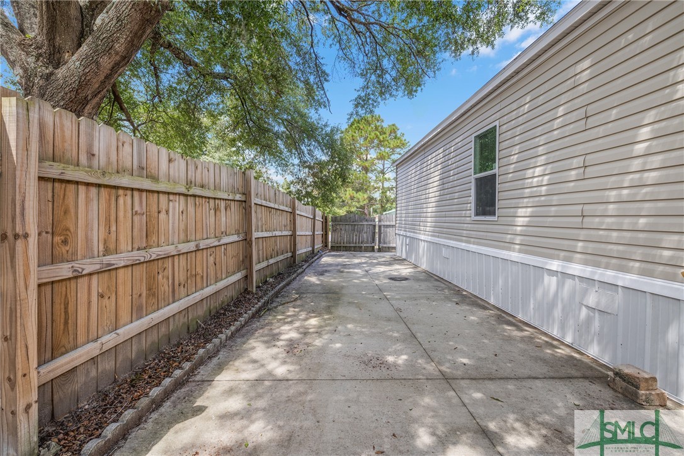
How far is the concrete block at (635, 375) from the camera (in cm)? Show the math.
Endpoints: (613, 368), (657, 388)
True span ≈ 37.7 cm
Span in the image = sqrt((657 - 613)^2 + (388 - 368)^2) = 48 px
Focal length ≈ 290 px
Distance from the camera = focal length * true span / span in the image = 290 * 37.7 / 48 = 227.8 cm
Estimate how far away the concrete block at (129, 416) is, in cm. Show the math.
Endpoints: (118, 419), (139, 419)
True span ≈ 13.7 cm
Span in the image = 139 - 118 = 21 px
Distance from the camera = focal length * true span / span in the image = 290 * 13.7 / 21 = 189.2 cm
